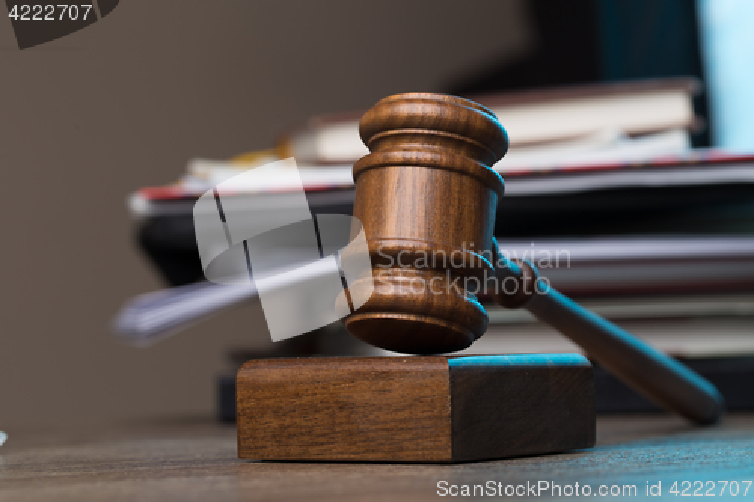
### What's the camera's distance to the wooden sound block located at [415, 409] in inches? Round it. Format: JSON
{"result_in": 14}

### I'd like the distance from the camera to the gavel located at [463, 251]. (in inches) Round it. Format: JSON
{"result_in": 15}

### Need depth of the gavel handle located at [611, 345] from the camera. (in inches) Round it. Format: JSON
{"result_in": 18}

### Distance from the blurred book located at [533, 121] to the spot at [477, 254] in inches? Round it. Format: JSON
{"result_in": 12}

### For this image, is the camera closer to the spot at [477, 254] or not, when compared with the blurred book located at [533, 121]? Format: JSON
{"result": true}

